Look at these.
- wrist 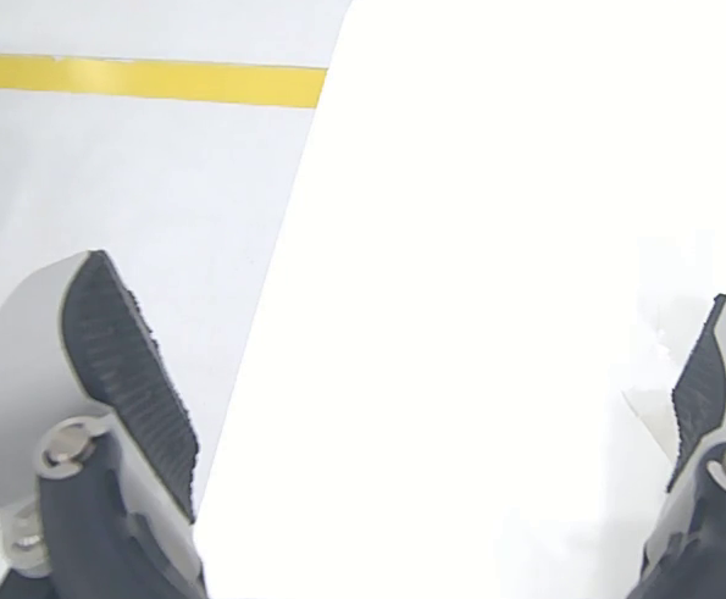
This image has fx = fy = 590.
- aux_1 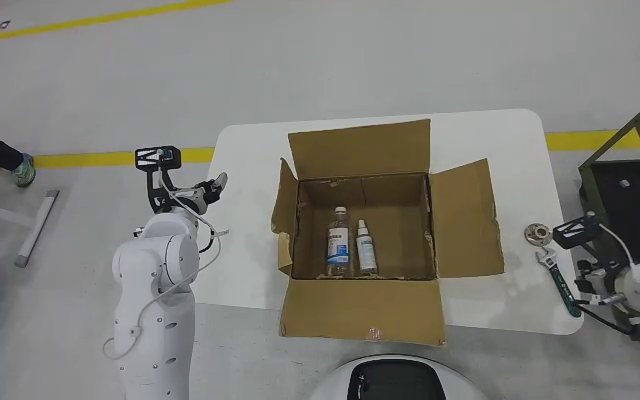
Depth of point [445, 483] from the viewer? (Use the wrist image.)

37.5 centimeters

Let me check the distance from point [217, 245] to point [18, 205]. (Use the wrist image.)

50.5 centimeters

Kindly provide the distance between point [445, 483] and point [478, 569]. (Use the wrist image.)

5.4 centimeters

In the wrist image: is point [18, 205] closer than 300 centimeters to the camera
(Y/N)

Y

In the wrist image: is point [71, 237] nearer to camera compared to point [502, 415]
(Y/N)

N

